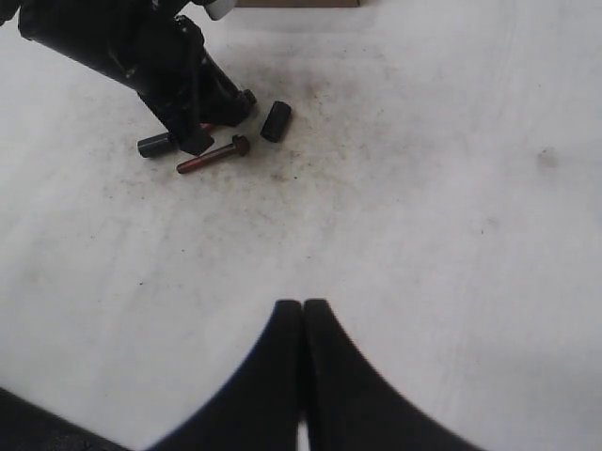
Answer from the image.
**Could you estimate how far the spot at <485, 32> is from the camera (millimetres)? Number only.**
396

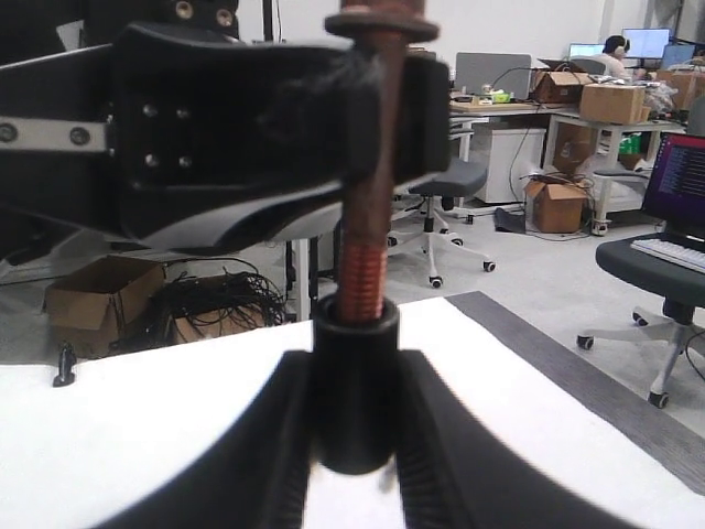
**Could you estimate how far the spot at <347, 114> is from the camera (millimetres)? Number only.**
94

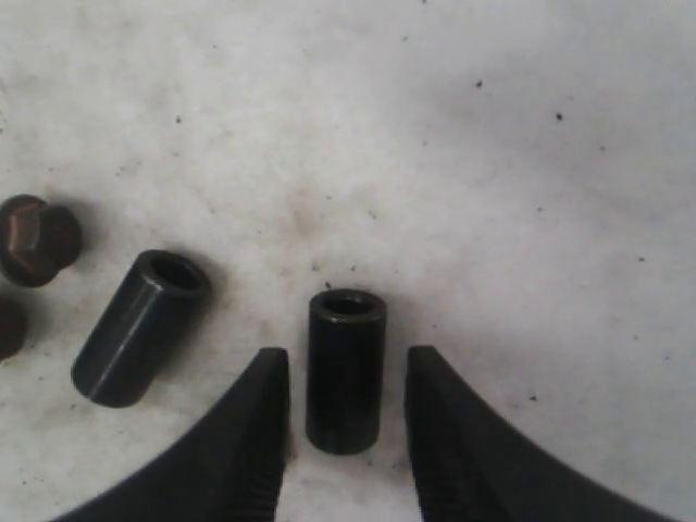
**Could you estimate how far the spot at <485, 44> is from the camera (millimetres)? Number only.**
116

